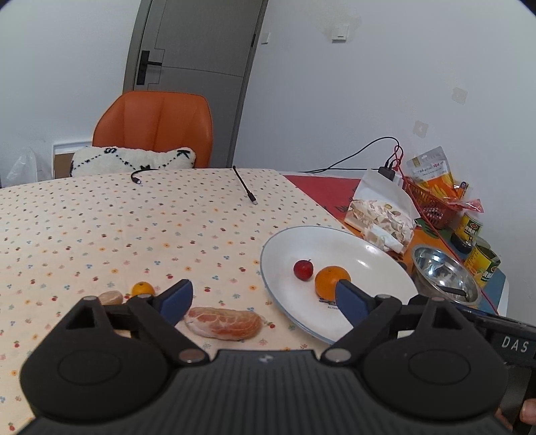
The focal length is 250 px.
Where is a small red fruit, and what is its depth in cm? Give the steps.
Position in the image: (303, 269)
Edges: (299, 278), (308, 260)
Apparent size = √((308 − 299)² + (278 − 260)²) = 20 px
Physical size ≈ 2.5 cm
Depth = focal length × physical size ÷ apparent size = 250 × 2.5 ÷ 20 = 31.2 cm
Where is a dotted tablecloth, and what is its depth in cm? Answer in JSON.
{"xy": [134, 227], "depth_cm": 32.0}
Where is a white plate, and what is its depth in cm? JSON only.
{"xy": [369, 264], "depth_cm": 32.9}
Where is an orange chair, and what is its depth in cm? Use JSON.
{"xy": [157, 127], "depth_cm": 83.6}
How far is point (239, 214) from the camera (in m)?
0.415
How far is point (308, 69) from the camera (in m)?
1.119
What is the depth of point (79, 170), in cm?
65.6
